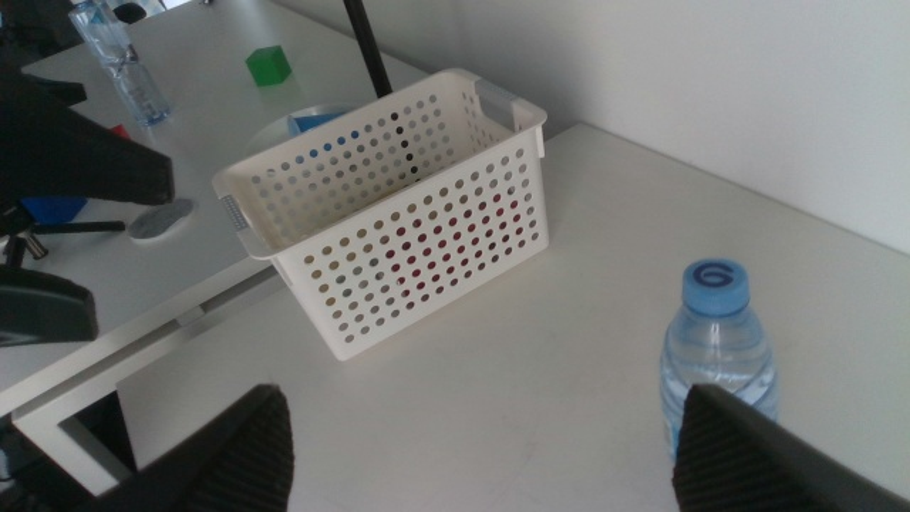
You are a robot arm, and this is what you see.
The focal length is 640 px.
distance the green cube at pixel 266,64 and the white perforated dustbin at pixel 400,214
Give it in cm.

69.1 cm

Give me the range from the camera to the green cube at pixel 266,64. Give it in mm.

1084 mm

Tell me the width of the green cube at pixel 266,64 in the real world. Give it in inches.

2.7 in

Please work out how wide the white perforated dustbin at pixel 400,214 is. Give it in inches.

9.9 in

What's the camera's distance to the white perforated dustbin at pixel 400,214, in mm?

516 mm

